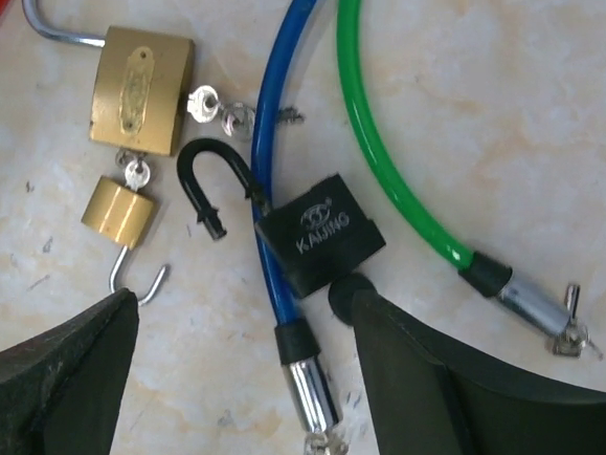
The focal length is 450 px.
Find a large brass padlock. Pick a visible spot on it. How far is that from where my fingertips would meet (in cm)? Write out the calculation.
Where the fingertips would meet: at (247, 297), depth ≈ 14.9 cm
Large brass padlock: at (141, 90), depth ≈ 25.4 cm
Ahead = object depth - fingertip depth = 25.4 - 14.9 = 10.5 cm
Right of the fingertips ≈ -6.2 cm
Down from the fingertips ≈ -10.1 cm
Distance = sqrt(ahead^2 + right^2 + down^2) = sqrt(10.5^2 + (-6.2)^2 + (-10.1)^2) = 15.8 cm
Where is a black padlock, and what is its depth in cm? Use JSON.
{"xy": [319, 237], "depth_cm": 23.7}
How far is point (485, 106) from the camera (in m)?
0.252
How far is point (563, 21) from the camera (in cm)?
24.6
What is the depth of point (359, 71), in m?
0.253
